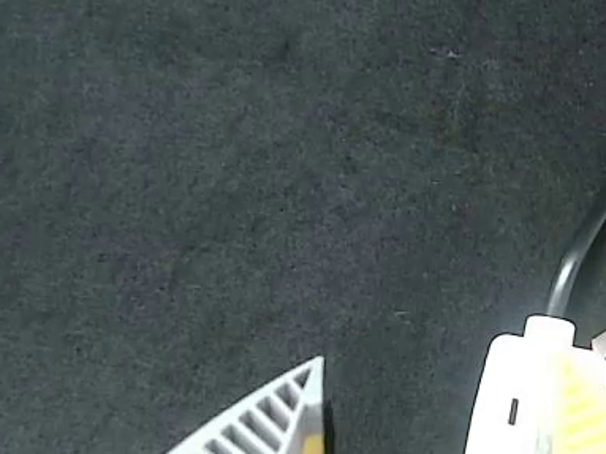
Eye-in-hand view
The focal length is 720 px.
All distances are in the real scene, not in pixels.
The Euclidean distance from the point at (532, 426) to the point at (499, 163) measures eight centimetres.
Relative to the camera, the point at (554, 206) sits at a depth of nineteen centimetres.
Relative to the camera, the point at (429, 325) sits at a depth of nineteen centimetres.
